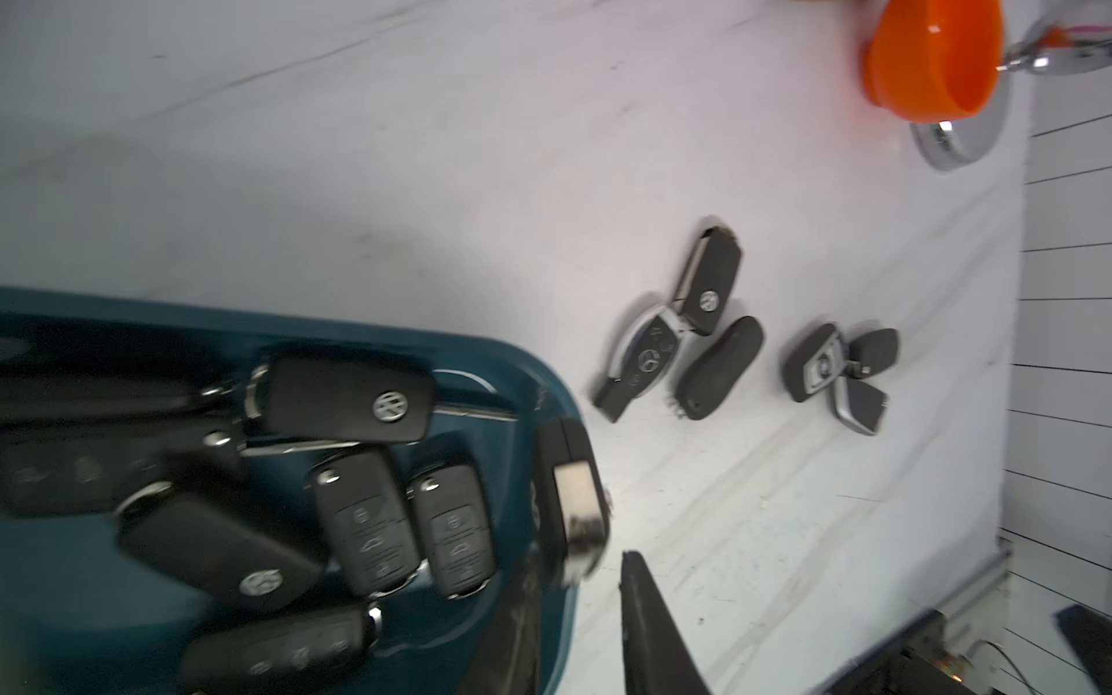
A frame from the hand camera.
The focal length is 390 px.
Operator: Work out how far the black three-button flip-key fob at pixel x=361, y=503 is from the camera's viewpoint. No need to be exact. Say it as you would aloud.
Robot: One hundred sixty-five millimetres.
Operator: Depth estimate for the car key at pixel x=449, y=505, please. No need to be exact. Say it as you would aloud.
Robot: One hundred eighty-three millimetres.
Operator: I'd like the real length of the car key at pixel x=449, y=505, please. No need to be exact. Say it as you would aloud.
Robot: Sixty-four millimetres.
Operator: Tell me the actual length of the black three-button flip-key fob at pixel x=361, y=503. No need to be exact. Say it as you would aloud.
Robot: Sixty-four millimetres.
